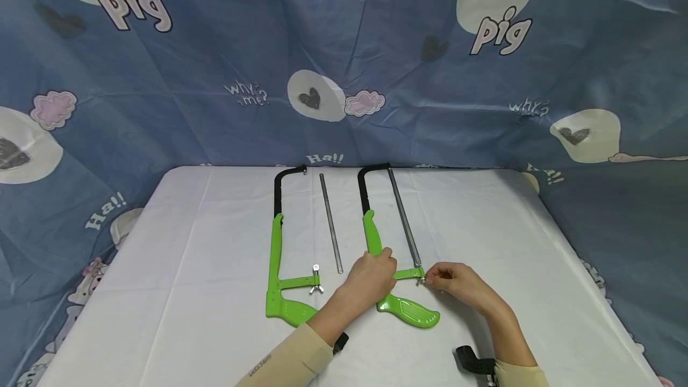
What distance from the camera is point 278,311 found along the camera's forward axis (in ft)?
1.515

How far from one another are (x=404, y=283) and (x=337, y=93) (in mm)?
434

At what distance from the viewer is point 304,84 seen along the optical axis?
493 mm

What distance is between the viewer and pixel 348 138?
0.613m

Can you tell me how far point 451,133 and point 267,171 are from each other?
48.7cm

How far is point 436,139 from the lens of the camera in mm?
642

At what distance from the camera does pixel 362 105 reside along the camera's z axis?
0.523m

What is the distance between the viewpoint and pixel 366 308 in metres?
0.399

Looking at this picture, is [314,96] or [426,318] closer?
[426,318]

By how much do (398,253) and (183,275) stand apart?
435 millimetres

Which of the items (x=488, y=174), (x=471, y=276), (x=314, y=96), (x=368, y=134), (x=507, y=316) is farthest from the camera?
(x=488, y=174)

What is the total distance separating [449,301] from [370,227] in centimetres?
22.8

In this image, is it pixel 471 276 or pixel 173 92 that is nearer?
pixel 471 276

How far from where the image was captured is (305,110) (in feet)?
1.786

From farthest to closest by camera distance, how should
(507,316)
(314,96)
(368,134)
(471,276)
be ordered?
(368,134)
(314,96)
(471,276)
(507,316)

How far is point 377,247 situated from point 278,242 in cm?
21.5

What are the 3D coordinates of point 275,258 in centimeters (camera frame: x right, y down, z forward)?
(-15.6, 14.8, 53.0)

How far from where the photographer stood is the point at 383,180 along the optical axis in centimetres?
70.4

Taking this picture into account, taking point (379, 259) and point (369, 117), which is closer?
point (379, 259)

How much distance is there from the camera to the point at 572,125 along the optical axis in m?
0.506

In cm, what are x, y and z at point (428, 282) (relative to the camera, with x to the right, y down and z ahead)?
(15.3, 19.4, 50.7)

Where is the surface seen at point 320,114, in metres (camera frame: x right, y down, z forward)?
(-0.064, -0.187, 0.547)

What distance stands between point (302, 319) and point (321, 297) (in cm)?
5.7
